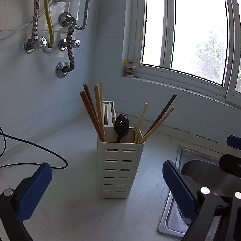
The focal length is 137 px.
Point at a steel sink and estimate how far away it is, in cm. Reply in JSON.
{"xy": [198, 177], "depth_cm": 40.5}
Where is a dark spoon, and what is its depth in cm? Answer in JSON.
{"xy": [121, 124], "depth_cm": 25.3}
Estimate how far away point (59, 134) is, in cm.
52.8
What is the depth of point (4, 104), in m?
0.317
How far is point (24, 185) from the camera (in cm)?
6.9
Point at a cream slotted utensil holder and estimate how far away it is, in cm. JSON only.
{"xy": [119, 170], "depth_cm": 24.8}
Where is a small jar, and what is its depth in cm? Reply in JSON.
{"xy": [129, 71], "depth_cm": 59.7}
